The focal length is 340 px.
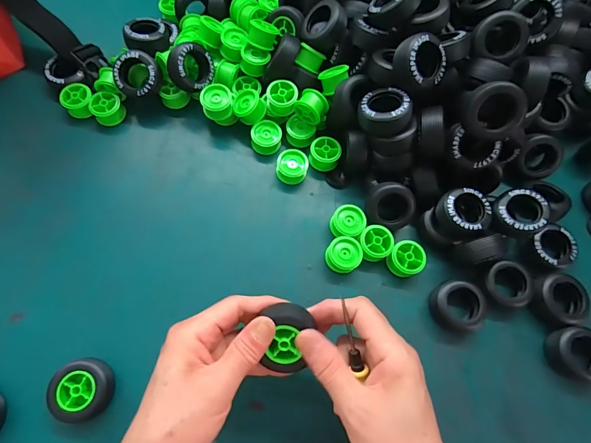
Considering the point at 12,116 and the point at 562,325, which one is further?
the point at 12,116

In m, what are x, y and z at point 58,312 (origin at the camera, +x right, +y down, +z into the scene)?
(-0.231, 0.089, 0.323)

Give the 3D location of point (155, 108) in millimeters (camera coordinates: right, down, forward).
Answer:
(-171, -138, 409)

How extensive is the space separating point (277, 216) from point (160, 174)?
14.0cm

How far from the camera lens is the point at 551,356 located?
0.345 metres

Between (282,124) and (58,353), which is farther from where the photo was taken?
(282,124)

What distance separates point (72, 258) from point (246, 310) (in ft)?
0.704

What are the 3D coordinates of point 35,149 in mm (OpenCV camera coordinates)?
(-292, -81, 372)

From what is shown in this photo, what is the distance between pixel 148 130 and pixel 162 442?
326 millimetres

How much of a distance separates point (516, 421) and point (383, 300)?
15.8cm

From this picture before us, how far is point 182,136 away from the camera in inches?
15.68

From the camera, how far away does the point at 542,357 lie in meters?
0.350

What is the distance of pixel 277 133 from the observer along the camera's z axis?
1.265 feet

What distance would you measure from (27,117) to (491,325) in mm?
549

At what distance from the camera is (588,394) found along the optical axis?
34.3cm

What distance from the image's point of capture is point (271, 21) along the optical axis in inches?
15.44

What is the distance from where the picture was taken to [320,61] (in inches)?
15.16

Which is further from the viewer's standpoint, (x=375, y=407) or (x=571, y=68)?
(x=571, y=68)

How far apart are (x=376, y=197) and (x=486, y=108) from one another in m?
0.127

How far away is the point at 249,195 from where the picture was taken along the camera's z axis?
0.380 meters

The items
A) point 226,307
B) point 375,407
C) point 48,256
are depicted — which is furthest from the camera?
point 48,256

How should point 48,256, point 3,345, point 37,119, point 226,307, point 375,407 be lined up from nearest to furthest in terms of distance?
point 375,407
point 226,307
point 3,345
point 48,256
point 37,119

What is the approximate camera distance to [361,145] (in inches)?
13.94
